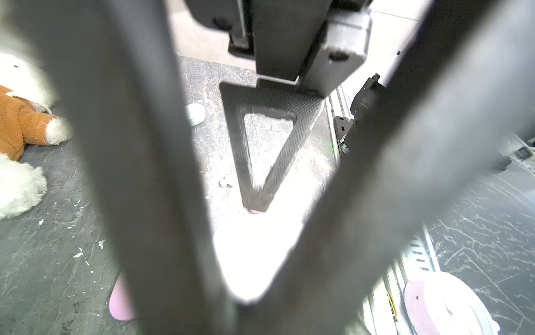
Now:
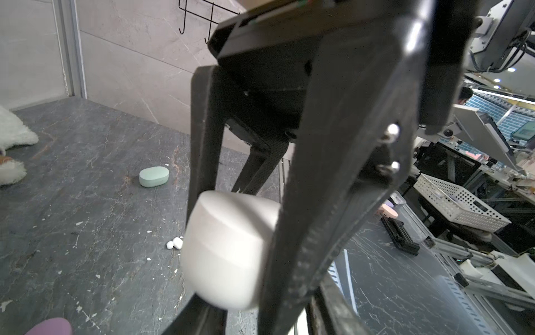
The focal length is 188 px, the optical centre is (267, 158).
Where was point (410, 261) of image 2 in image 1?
[495, 178]
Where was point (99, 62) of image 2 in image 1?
out of view
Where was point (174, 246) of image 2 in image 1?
[227, 184]
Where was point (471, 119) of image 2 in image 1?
out of view
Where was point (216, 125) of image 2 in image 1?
moved
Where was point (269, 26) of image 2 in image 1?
moved
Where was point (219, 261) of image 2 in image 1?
moved
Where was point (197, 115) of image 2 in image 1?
moved
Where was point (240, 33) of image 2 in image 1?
moved
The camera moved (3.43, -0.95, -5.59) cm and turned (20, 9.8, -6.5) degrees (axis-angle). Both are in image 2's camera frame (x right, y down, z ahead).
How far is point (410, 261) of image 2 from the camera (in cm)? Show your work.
Same point in image 1: (495, 178)
Lens distortion: small, but non-square pixels can throw off triangulation
Depth ≈ 52.1 cm
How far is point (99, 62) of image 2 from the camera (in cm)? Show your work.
Same point in image 1: out of view, so can't triangulate
Depth ≈ 61.2 cm
